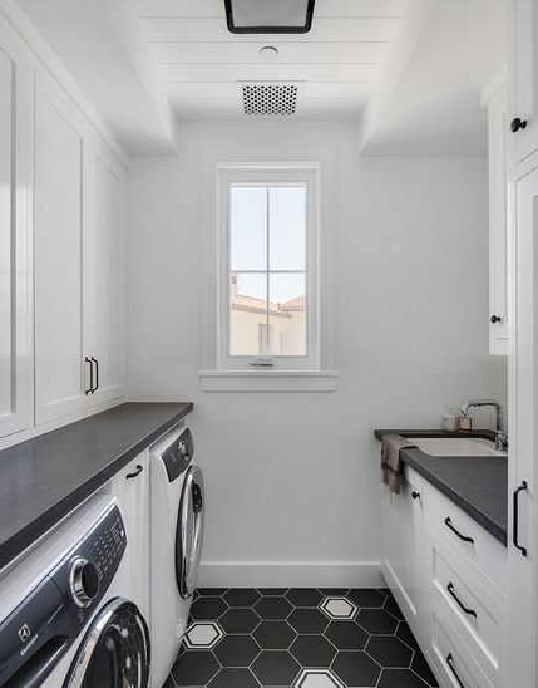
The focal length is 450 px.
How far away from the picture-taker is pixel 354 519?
7.66 feet

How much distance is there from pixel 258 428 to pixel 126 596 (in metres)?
1.32

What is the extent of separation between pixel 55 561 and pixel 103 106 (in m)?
1.78

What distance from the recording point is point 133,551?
1326 mm

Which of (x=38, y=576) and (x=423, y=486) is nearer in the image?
(x=38, y=576)

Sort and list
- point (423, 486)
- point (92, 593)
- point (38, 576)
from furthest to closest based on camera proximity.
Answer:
point (423, 486), point (92, 593), point (38, 576)

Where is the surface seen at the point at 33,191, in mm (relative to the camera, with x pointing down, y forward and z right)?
(-486, 1445, -754)

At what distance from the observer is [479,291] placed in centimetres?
233

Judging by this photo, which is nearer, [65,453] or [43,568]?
[43,568]

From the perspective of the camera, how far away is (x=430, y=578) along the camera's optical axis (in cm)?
159

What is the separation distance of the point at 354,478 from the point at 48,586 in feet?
5.96

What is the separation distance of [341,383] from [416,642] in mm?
1162

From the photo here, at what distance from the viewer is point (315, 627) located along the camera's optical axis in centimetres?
197

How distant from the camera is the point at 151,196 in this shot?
7.75ft

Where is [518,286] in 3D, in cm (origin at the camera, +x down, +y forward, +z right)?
(-12, 97, 55)

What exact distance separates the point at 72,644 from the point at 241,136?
226cm

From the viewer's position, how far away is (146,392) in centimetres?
235

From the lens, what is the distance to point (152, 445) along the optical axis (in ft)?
5.37

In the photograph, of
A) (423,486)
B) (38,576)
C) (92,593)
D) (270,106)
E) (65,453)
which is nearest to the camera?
(38,576)

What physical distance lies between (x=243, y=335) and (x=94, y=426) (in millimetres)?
986

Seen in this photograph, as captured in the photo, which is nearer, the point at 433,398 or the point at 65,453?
the point at 65,453

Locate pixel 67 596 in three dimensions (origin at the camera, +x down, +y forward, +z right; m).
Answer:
(0.44, 0.78, -0.35)

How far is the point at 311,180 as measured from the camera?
2.44m
